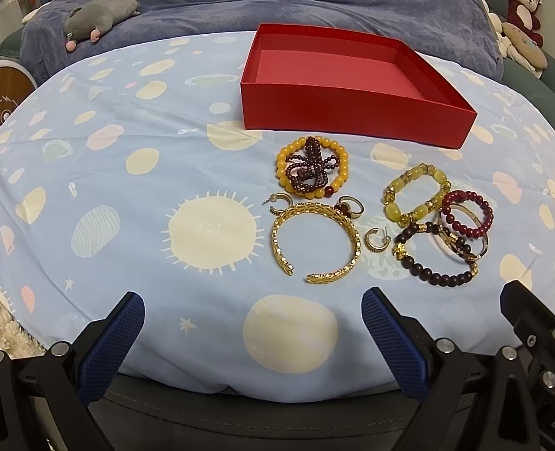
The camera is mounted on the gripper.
Query: Please tell me the depth of the spot at pixel <307, 291> as seen from the camera. Use centimetres.
Result: The spot at pixel <307, 291> has a depth from the camera of 15.4 cm.
Query: Would the spot at pixel <439, 140> be farther from the viewpoint than the spot at pixel <174, 94>? Write 1 for yes and 0 for no.
Result: 0
Query: How far back is the spot at pixel <305, 1> relative to the spot at pixel <39, 244>, as seen by the camera (centimetres)?
Result: In this image, the spot at pixel <305, 1> is behind the spot at pixel <39, 244> by roughly 66.8 cm.
Query: How far back from the lens is the spot at pixel <50, 283> (centimetres)?
Result: The camera is separated from the spot at pixel <50, 283> by 13.6 cm.
Query: Along the viewing direction, how far away is the spot at pixel <69, 93> (centimetres)?
Result: The distance between the lens and the spot at pixel <69, 93> is 31.8 cm.
